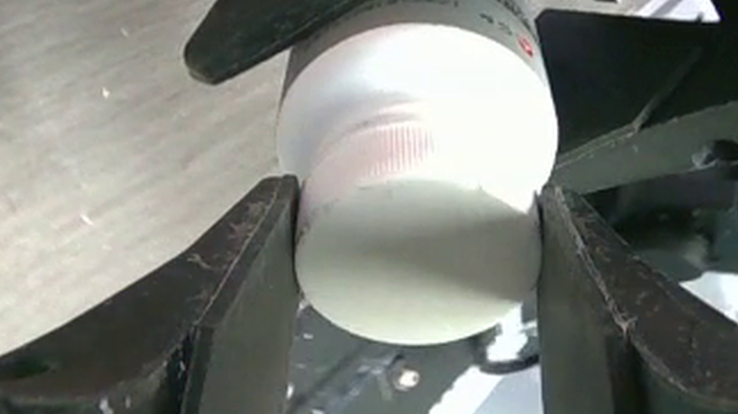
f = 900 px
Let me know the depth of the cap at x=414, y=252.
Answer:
13.4 centimetres.
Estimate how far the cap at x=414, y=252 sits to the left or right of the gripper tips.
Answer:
0.1 centimetres to the right.
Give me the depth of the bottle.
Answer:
13.6 centimetres.
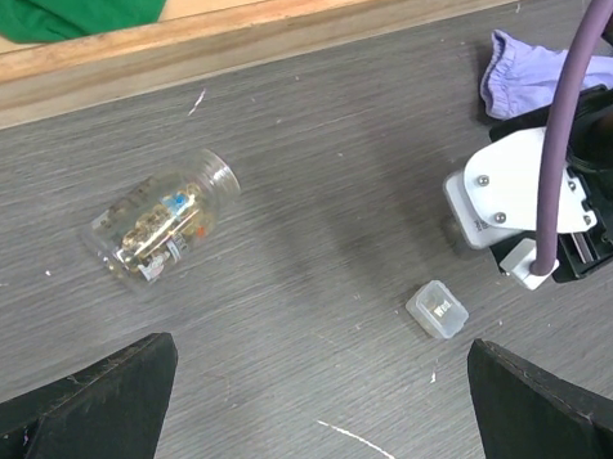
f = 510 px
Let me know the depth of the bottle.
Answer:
29.2 centimetres.
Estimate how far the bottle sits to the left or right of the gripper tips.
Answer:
10.0 centimetres to the left.
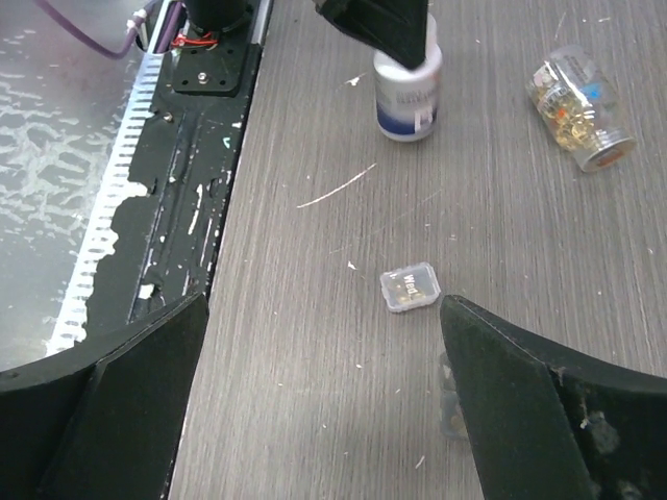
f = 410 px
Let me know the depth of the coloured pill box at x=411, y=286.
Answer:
29.9 centimetres.
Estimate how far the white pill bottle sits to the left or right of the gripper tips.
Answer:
6.2 centimetres to the right.
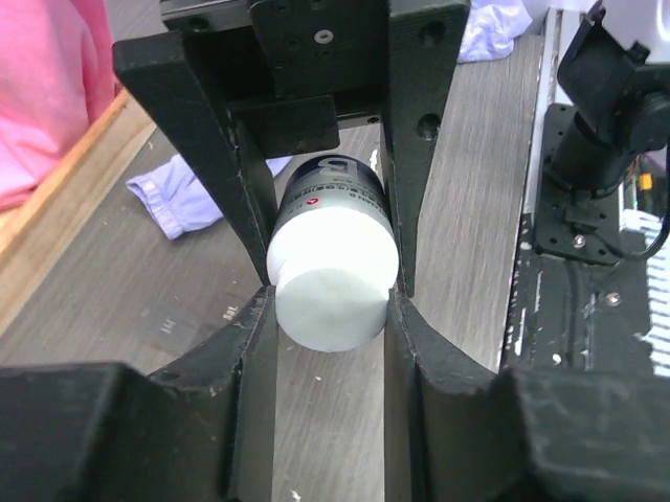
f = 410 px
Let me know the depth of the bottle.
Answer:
12.9 centimetres.
